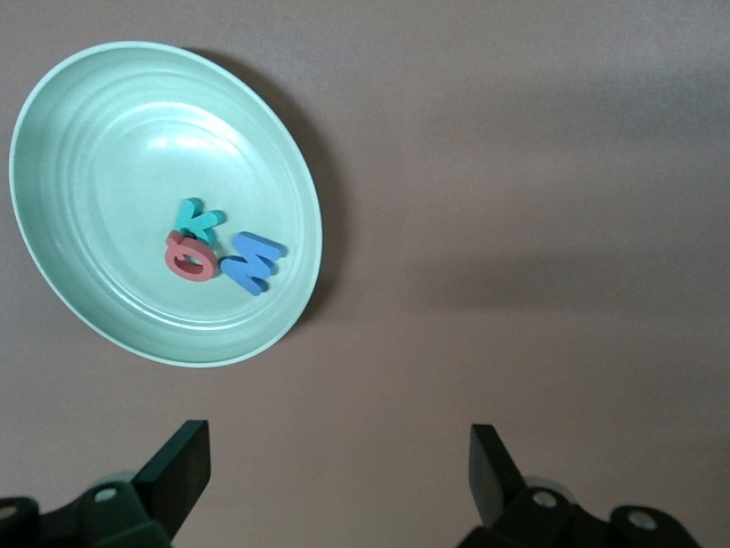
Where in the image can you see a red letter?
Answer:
(191,259)
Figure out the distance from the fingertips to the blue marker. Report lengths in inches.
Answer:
No blue marker in view, so I can't say.
